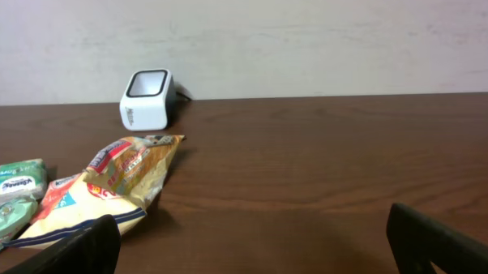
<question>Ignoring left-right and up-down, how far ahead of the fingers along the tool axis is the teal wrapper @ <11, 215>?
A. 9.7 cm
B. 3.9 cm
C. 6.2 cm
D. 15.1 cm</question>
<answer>D</answer>
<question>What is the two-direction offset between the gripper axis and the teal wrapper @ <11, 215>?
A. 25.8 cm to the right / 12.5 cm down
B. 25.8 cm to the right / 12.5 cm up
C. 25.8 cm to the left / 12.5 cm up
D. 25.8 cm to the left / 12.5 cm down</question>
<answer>D</answer>
